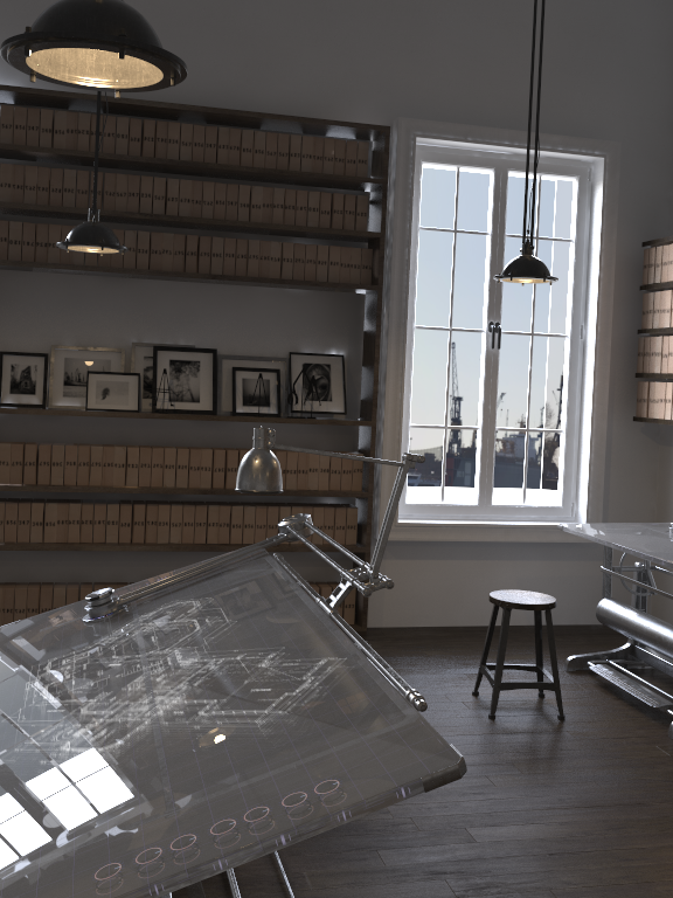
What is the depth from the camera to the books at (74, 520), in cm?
590.1
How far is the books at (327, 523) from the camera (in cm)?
625.6
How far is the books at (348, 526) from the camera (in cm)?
628.6
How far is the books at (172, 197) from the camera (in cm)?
598.0
